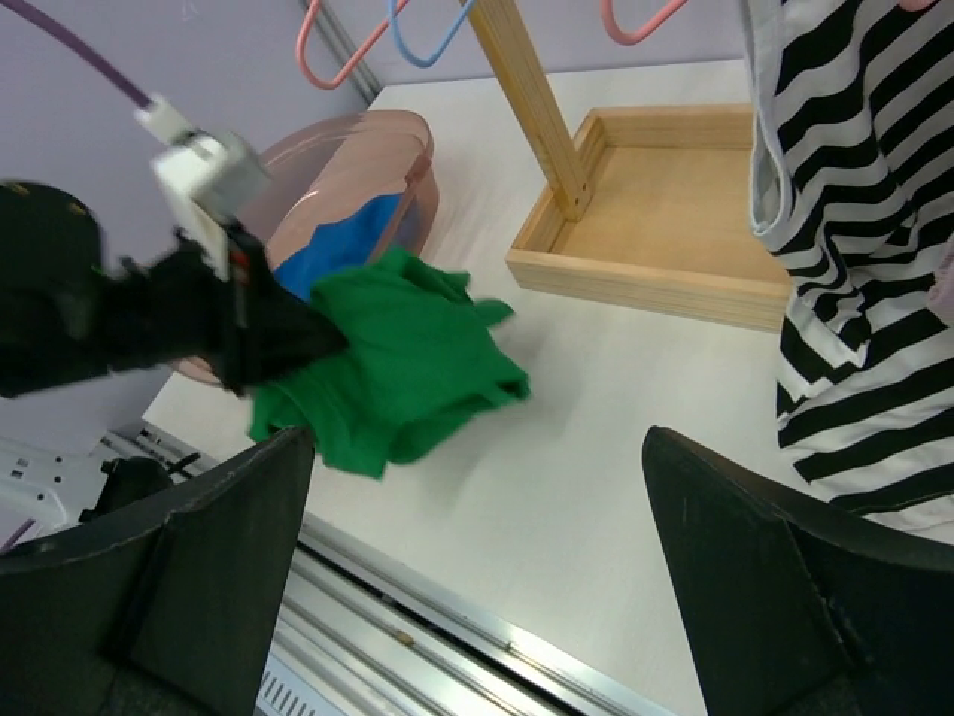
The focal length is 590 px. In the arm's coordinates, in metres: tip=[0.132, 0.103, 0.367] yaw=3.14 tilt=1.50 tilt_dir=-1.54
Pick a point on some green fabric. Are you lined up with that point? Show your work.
Green fabric: pixel (422, 366)
Going straight down, the gripper lands at: (685, 654)
Offset right in the picture ≈ -0.124 m
Offset up in the picture ≈ 0.174 m
Picture right, in the arm's axes = (cos(yaw), sin(yaw)) = (cos(3.14), sin(3.14)) = (-1.000, 0.002)
Picture up, in the arm's axes = (-sin(yaw), cos(yaw)) = (-0.002, -1.000)
Move = offset right × picture right + offset up × picture up = -0.124 × (-1.000, 0.002) + 0.174 × (-0.002, -1.000) = (0.124, -0.174) m
Target = tip + move = (0.132, 0.103) + (0.124, -0.174) = (0.256, -0.071) m
Length of the move = √(0.124² + (-0.174)²) = 0.214 m
Lined up (within 0.02 m)? 0.214 ≥ 0.02, so no
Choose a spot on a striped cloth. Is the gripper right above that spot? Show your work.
Striped cloth: pixel (853, 75)
Going straight down, the gripper lands at: (685, 654)
Offset right in the picture ≈ 0.162 m
Offset up in the picture ≈ 0.202 m
Picture right, in the arm's axes = (cos(yaw), sin(yaw)) = (cos(3.14), sin(3.14)) = (-1.000, 0.002)
Picture up, in the arm's axes = (-sin(yaw), cos(yaw)) = (-0.002, -1.000)
Move = offset right × picture right + offset up × picture up = 0.162 × (-1.000, 0.002) + 0.202 × (-0.002, -1.000) = (-0.162, -0.202) m
Target = tip + move = (0.132, 0.103) + (-0.162, -0.202) = (-0.030, -0.099) m
Length of the move = √((-0.162)² + (-0.202)²) = 0.259 m
Lined up (within 0.02 m)? 0.259 ≥ 0.02, so no
